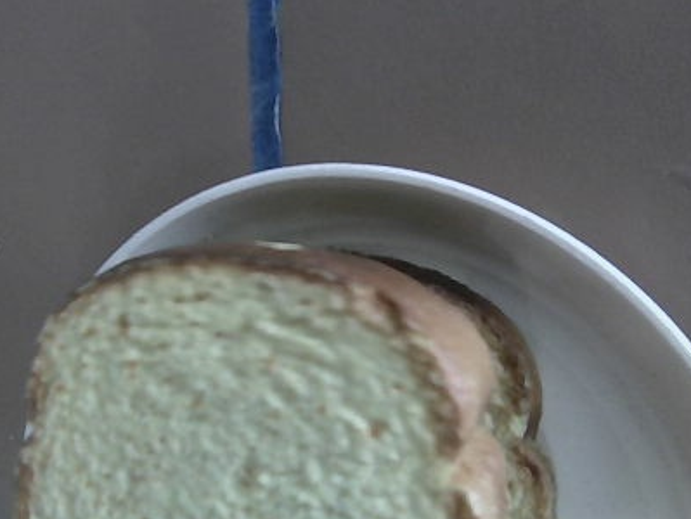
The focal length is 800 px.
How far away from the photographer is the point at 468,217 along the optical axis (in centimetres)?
20.8

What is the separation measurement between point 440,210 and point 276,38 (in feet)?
0.224

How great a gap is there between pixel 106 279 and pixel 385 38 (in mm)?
106

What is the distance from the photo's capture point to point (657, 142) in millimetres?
190

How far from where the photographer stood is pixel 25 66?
264 millimetres

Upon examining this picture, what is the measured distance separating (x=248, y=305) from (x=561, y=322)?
9.8cm

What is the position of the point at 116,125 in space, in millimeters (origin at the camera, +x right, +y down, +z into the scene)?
(-71, -42, 251)

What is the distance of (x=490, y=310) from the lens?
19.7cm

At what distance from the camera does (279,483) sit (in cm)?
13.4

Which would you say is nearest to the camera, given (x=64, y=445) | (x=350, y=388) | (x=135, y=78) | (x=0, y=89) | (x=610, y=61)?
(x=350, y=388)

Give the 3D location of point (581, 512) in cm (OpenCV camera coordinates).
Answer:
(5.9, 6.4, 19.9)

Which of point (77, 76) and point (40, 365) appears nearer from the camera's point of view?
point (40, 365)

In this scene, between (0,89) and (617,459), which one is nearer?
(617,459)

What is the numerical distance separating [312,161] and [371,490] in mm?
118

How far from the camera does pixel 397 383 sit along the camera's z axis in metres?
0.126

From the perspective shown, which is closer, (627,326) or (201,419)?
(201,419)

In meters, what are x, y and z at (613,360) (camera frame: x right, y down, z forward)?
(0.067, 0.025, 0.197)

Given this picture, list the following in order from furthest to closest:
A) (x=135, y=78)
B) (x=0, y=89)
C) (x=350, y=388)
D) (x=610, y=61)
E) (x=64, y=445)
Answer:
(x=0, y=89), (x=135, y=78), (x=610, y=61), (x=64, y=445), (x=350, y=388)

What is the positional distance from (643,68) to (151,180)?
144 mm

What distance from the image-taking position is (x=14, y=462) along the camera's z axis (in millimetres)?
282

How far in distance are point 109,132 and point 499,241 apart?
0.127 metres

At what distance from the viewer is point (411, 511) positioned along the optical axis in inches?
4.93

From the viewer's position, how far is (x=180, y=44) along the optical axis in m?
0.240
